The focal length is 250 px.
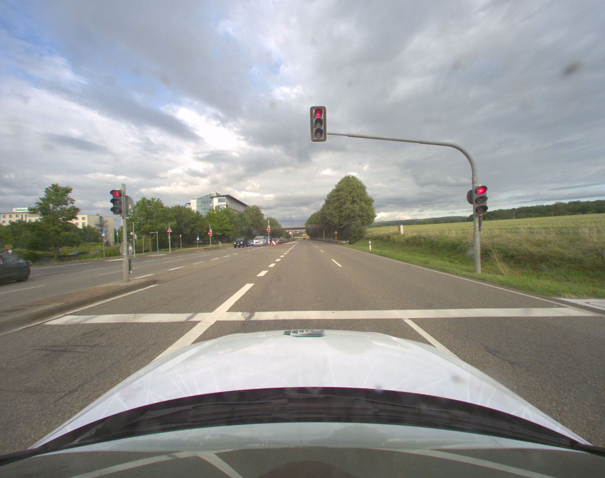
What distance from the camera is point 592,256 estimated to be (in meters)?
8.91

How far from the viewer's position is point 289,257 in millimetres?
19165

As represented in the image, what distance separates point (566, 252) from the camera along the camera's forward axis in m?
9.80

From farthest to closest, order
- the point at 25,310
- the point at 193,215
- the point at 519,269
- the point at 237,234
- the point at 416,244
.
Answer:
the point at 237,234, the point at 193,215, the point at 416,244, the point at 519,269, the point at 25,310

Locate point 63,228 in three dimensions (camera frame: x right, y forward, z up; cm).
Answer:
(-4086, 4261, 177)

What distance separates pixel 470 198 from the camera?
1032 cm

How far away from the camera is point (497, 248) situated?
42.6ft

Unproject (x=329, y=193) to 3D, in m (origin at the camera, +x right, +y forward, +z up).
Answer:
(6.08, 56.09, 10.22)

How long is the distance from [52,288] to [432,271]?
1474cm

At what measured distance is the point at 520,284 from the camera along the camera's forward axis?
23.6ft

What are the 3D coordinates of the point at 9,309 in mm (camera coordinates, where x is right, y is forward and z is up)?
(-6287, 5352, -1495)

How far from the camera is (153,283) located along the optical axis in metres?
8.69

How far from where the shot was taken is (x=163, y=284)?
8.47m

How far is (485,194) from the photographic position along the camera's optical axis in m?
9.83

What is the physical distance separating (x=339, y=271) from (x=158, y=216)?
49.2m

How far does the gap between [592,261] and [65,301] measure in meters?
16.0

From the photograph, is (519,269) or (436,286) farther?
(519,269)

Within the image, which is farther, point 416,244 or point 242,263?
point 416,244

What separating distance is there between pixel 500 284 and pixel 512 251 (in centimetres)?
608

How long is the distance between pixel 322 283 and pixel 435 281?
369 centimetres

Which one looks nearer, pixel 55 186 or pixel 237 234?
pixel 55 186

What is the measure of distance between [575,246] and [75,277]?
2273 centimetres

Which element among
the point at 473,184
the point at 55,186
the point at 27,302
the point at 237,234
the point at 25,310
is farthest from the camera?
the point at 237,234
